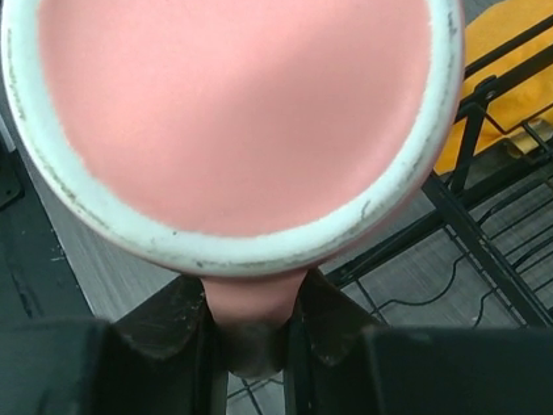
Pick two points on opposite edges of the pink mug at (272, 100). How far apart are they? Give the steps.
Physical size ≈ 6.3 cm
Opposite edges: (9, 100), (457, 100)
Size in the image = 457 - 9 = 448 px
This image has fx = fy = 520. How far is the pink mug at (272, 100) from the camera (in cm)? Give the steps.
Depth = focal length · physical size / size in the image = 520 · 6.3 / 448 = 7.3 cm
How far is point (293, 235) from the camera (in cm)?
7.1
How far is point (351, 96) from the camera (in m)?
0.07
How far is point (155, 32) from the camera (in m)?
0.07
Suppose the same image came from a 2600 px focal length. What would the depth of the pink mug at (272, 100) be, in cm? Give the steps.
Depth = focal length · physical size / size in the image = 2600 · 6.3 / 448 = 36.6 cm
